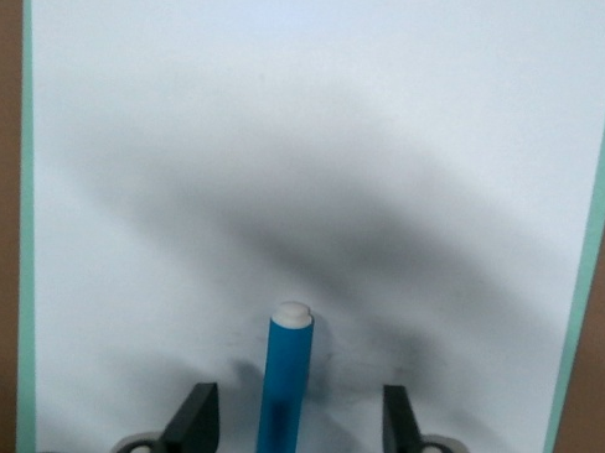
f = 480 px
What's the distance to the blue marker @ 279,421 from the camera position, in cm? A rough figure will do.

18 cm

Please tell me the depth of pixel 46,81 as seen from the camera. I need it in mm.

188 mm

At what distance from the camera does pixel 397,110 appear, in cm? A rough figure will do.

17 cm

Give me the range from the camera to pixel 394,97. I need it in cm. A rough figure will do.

17 cm

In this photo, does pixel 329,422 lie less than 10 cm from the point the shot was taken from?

no

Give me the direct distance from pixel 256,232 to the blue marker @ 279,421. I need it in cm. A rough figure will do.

7 cm

